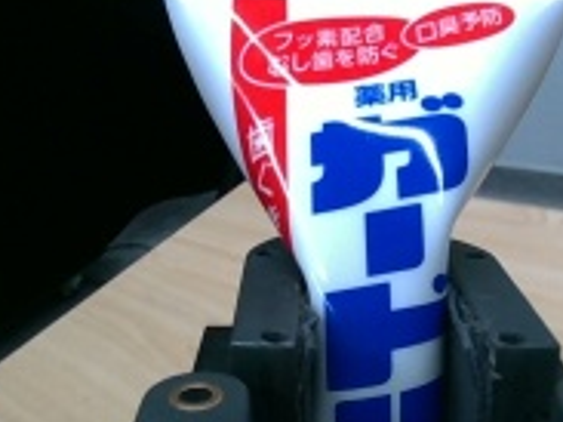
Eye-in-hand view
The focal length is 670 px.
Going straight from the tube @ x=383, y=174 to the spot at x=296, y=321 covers 0.9 inches.
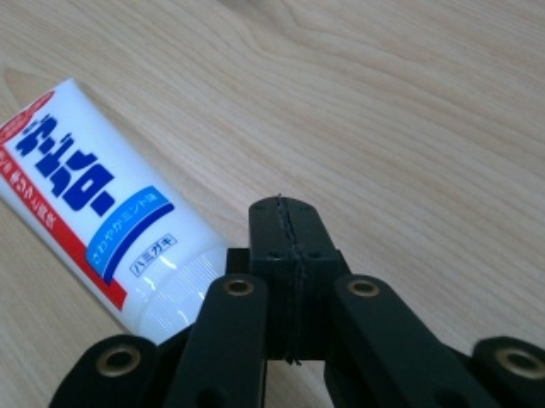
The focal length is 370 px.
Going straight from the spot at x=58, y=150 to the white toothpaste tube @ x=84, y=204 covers 1.1 inches.
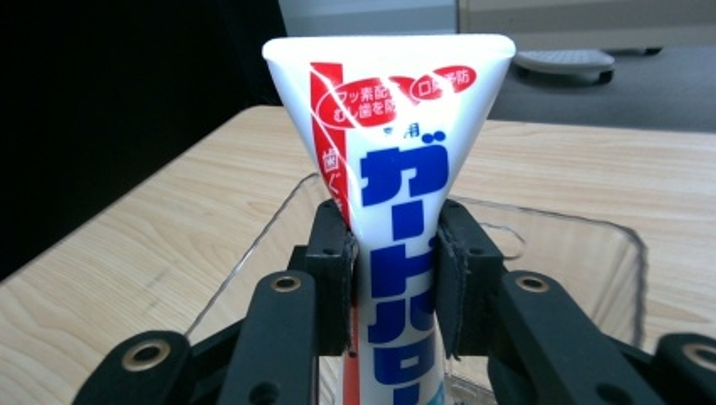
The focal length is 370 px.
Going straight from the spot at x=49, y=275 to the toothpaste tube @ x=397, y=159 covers 14.5 inches.
